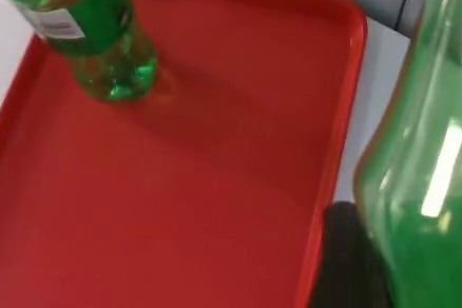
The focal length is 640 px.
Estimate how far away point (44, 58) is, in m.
0.522
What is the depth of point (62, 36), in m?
0.384
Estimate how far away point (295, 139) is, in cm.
48.1
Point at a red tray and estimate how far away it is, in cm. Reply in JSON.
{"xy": [183, 196], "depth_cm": 47.0}
